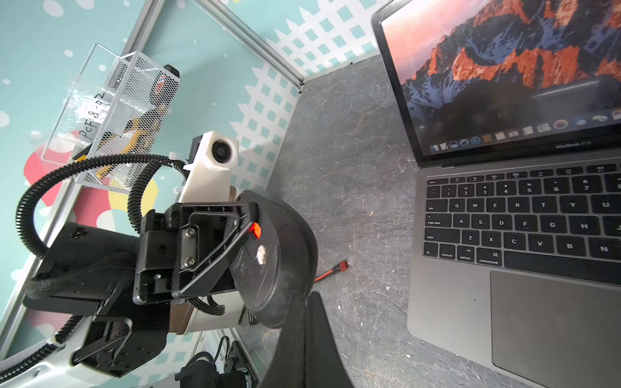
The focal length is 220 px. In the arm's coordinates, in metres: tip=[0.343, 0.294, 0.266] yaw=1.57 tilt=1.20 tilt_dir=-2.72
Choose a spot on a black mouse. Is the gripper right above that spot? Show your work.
Black mouse: pixel (279, 255)
Going straight down, the gripper lands at: (468, 325)
Gap right in the image ~ -0.013 m
Gap up in the image ~ 0.024 m
Image right, in the arm's axes = (cos(yaw), sin(yaw)) = (cos(1.57), sin(1.57)) = (0.001, 1.000)
Image up, in the arm's axes = (-sin(yaw), cos(yaw)) = (-1.000, 0.001)
Move = gap right * image right + gap up * image up = -0.013 * (0.001, 1.000) + 0.024 * (-1.000, 0.001) = (-0.024, -0.013) m
Goal = tip + move = (0.343, 0.294) + (-0.024, -0.013) = (0.319, 0.281) m
Length of the move = sqrt((-0.024)**2 + (-0.013)**2) = 0.027 m
Lined up (within 0.02 m)? 0.027 >= 0.02, so no
